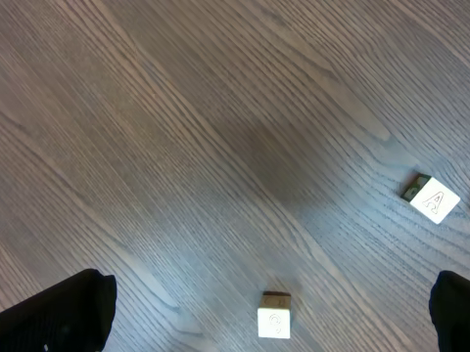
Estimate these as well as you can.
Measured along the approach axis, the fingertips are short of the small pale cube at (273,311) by 14.5 centimeters.
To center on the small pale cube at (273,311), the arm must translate right.
